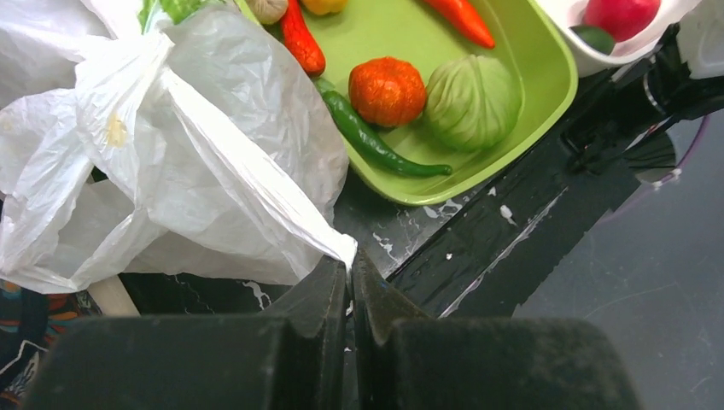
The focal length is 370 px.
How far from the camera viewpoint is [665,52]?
0.378m

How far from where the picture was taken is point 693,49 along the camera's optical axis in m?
0.340

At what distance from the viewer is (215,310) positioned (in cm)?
35.1

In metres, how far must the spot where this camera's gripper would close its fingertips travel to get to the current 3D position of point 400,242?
0.255

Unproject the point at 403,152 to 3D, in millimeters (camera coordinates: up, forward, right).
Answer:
(63, 415, 54)

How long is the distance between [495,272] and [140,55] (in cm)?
38.7

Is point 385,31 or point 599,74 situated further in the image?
point 599,74

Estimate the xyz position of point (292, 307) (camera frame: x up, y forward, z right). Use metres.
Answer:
(-0.022, 0.083, -0.014)

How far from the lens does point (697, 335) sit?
17.50 inches

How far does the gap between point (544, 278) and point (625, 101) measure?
241 mm

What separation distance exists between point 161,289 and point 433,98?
1.059 feet

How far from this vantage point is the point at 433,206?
41.3 cm

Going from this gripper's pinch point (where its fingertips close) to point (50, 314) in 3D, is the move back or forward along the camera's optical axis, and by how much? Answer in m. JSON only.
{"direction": "forward", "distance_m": 0.103}

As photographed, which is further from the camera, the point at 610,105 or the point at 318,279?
the point at 610,105

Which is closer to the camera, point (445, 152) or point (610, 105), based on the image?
point (445, 152)

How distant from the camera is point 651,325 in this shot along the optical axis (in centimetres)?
43.5

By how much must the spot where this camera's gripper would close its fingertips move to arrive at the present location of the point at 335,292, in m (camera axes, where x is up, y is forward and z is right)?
(-0.004, -0.054, -0.003)

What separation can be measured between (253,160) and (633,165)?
0.534 m

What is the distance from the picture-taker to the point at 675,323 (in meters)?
0.442

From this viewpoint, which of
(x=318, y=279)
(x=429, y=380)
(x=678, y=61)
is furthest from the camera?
(x=678, y=61)

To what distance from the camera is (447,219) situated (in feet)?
1.356

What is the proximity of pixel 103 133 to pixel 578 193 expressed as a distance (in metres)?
0.488

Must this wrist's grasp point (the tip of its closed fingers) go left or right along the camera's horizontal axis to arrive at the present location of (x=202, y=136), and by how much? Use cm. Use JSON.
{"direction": "left", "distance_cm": 4.8}

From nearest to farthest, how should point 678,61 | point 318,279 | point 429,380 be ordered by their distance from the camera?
point 429,380
point 318,279
point 678,61

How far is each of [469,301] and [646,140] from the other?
0.342 meters

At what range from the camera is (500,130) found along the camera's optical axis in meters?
0.366

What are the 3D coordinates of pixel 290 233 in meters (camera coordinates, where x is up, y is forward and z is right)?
(-0.009, 0.130, -0.023)
